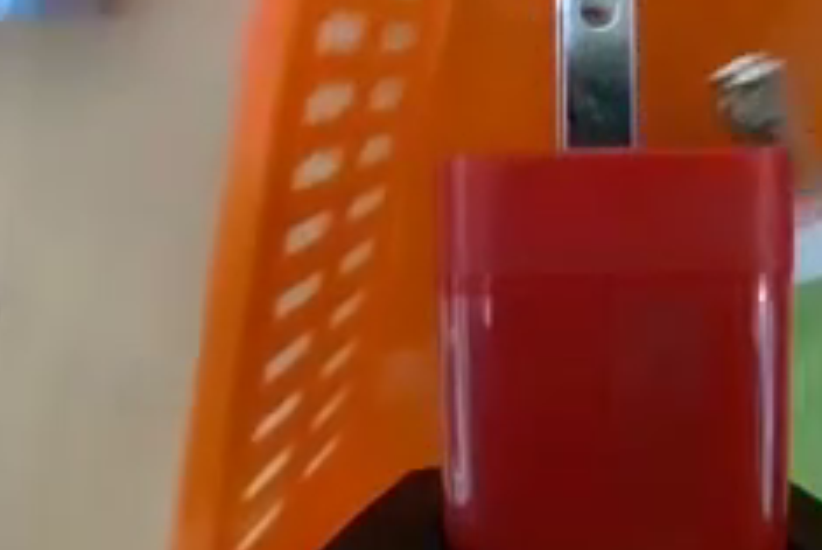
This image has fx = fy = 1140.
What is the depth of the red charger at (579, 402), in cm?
8.5
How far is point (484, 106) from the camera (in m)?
0.155
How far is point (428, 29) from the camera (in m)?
0.148
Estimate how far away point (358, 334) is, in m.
0.150
